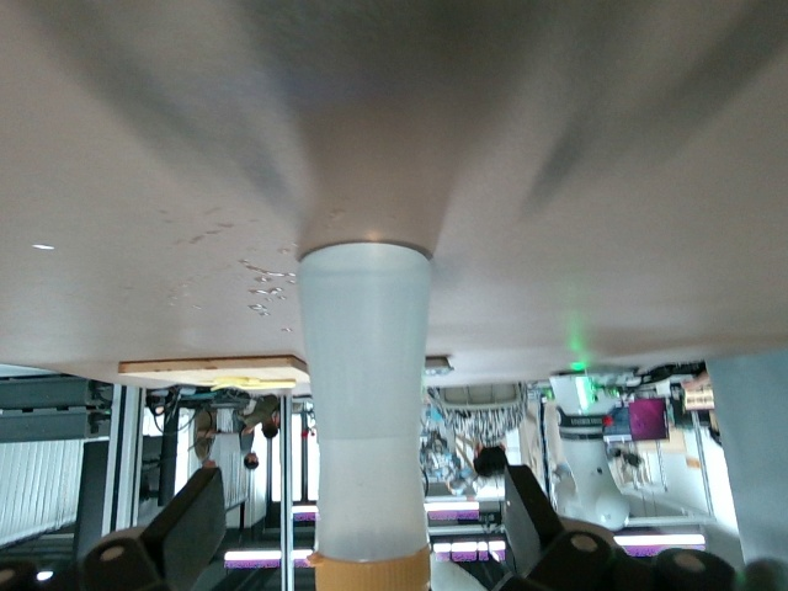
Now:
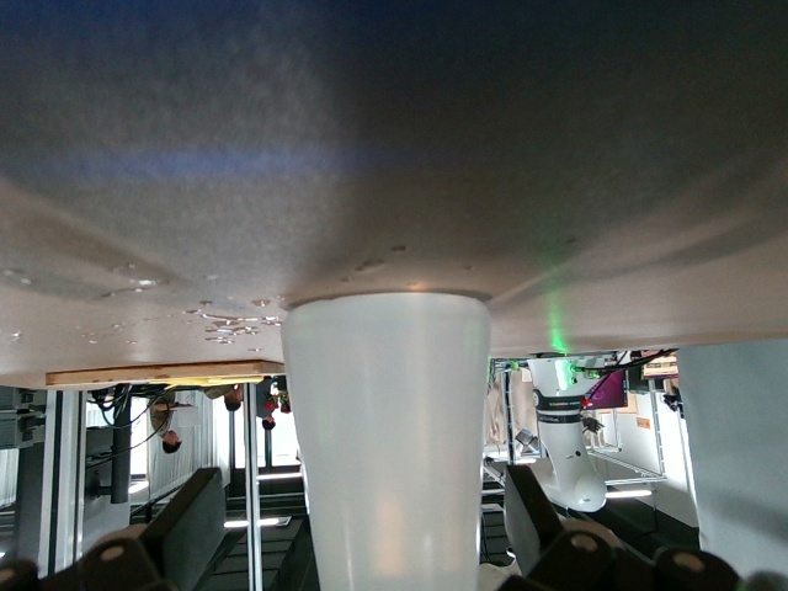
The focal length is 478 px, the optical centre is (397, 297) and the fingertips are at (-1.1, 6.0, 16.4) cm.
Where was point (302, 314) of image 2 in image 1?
[305, 264]
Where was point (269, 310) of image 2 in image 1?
[289, 263]
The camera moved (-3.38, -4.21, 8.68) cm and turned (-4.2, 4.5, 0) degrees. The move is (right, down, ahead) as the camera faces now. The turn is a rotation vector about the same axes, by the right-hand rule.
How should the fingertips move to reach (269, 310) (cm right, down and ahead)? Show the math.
Match in image 1: (289, 263)
Lens distortion: small
Corrected for the turn = (289, 263) rotated by (4.2, -4.5, 0) degrees = (248, 226)
Parallax in y = 226 - 310 = -84 px
Pixels from centre = 226 - 297 = -71 px
Depth = (focal length * move down - pixels from centre * move ahead) / parallax = (478 * (-4.21) - (-71) * 8.68) / (-84) = (-2012.38 - (-616.28)) / (-84) = -1396.1 / (-84) = 16.6 cm
Right of the camera = (x - centre x) * depth / focal length = (269 - 397) * 16.6 / 478 = -4.4 cm
Down from the camera = (y - centre y) * depth / focal length = (310 - 297) * 16.6 / 478 = 0.5 cm
From the fingertips = (right, down, depth) - fingertips = (-4.4, 0.5, 16.6) - (-1.1, 6.0, 16.4) = (-3.3, -5.5, 0.2) cm
Is that point where the fingertips would close? no
